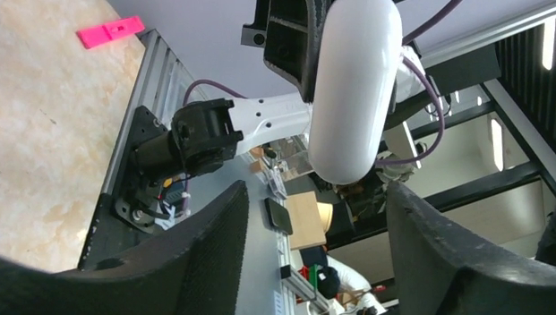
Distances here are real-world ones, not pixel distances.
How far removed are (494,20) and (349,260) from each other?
3.60m

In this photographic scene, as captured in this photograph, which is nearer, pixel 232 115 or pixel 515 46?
pixel 232 115

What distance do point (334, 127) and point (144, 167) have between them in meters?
0.47

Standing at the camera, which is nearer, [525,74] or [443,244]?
[443,244]

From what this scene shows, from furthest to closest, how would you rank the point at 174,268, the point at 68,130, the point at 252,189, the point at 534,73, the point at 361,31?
the point at 534,73 > the point at 252,189 > the point at 68,130 > the point at 361,31 > the point at 174,268

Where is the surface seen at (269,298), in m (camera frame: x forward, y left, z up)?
(0.799, 0.014, -0.284)

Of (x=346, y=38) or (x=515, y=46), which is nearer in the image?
(x=346, y=38)

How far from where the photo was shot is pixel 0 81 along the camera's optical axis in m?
0.41

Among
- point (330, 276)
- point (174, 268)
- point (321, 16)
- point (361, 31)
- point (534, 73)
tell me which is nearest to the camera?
point (174, 268)

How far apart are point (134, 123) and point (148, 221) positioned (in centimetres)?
14.9

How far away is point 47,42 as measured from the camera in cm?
48.6

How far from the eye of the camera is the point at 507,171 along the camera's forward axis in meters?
3.86

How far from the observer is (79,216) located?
44.3cm

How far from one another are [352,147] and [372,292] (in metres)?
3.73

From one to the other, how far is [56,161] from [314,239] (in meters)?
2.40

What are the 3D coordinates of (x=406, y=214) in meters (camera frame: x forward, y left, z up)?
(0.108, -0.037, -0.016)

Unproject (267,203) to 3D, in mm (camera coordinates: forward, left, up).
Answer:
(966, 24, -112)

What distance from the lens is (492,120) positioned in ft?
13.46

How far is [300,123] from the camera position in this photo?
20.93 inches

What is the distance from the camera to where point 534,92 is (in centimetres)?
370.8

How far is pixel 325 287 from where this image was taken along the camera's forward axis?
286.9cm

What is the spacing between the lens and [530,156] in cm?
385.4

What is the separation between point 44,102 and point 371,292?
11.101 feet
